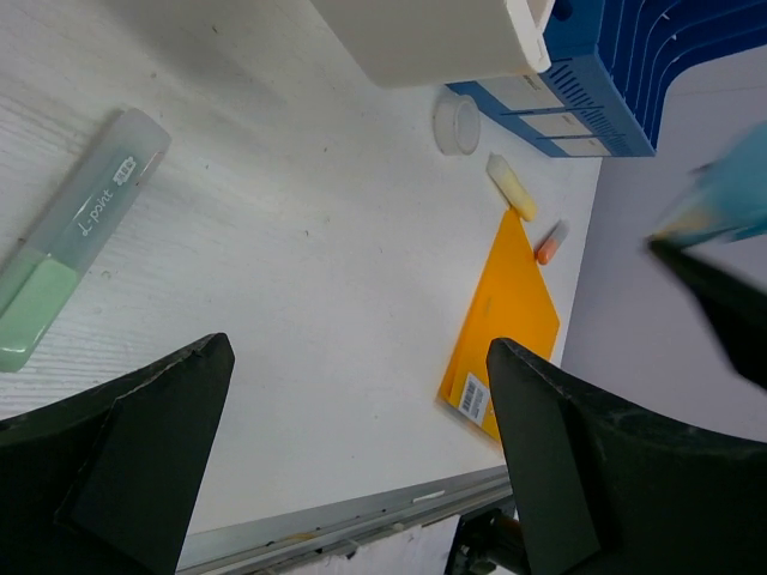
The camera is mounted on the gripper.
If I rotate the picture 270 degrees clockwise, is the gripper below or above the green highlighter @ (x=73, y=240)? Return JSON.
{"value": "above"}
Moving the green highlighter @ (x=73, y=240) only sideways to close the gap with the yellow highlighter @ (x=509, y=180), does it go right or left? Return JSON.
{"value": "right"}
If we cropped this photo down to only its right half, would the yellow highlighter @ (x=509, y=180) still be in it? Return JSON.
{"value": "yes"}
